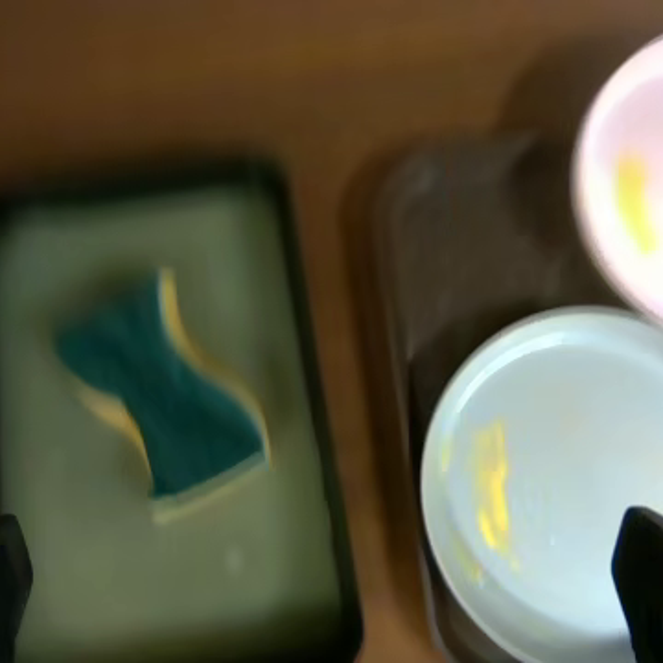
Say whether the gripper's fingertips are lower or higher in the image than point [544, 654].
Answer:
higher
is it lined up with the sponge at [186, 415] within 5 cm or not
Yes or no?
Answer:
no
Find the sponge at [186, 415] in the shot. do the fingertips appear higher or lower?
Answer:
lower
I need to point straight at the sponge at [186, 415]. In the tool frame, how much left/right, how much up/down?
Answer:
6.9 cm to the left / 9.8 cm down
